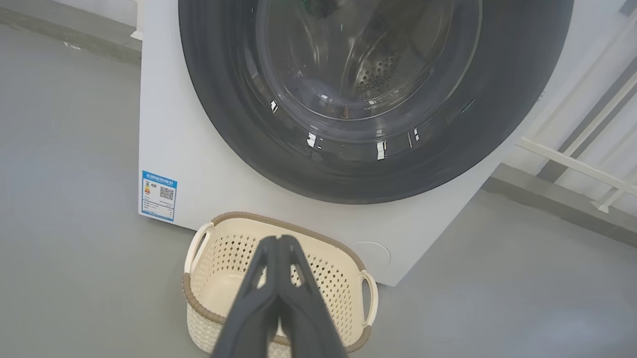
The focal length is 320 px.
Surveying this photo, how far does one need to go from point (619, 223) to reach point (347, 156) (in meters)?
1.652

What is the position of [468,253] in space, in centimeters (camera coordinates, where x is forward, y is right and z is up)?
(96.8, 44.0, -22.1)

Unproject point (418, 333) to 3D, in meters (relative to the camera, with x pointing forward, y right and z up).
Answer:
(0.651, 0.202, -0.314)

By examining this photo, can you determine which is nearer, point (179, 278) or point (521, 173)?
point (179, 278)

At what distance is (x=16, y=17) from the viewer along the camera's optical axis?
0.995m

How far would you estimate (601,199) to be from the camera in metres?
1.599

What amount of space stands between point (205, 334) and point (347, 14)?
0.481 metres

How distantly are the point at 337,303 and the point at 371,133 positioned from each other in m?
0.316

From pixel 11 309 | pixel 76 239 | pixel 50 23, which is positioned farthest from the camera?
pixel 50 23

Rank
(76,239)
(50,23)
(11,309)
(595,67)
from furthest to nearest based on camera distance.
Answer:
(595,67)
(50,23)
(76,239)
(11,309)

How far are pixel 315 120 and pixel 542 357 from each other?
74.4 cm

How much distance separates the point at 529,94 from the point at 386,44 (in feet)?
0.638

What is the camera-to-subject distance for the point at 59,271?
1.540 feet

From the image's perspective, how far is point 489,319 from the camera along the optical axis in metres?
0.765

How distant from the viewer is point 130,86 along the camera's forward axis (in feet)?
3.318

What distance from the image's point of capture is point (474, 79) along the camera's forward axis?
0.438 meters

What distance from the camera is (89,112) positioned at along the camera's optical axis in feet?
2.709

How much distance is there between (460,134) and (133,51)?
108.2cm

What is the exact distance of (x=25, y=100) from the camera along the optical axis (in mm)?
757

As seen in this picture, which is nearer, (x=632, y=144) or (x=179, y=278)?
(x=179, y=278)

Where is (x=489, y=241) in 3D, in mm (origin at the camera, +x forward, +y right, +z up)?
(1074, 553, -207)

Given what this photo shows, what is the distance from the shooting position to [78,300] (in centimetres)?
44.9

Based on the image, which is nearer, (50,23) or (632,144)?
(50,23)
